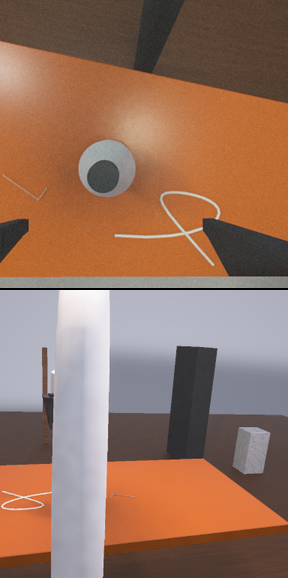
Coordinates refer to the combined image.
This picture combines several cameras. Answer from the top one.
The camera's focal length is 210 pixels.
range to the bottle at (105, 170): 19.9 centimetres.
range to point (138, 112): 36.3 centimetres.
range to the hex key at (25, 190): 34.8 centimetres.
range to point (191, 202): 37.8 centimetres.
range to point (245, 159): 38.4 centimetres.
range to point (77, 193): 35.9 centimetres.
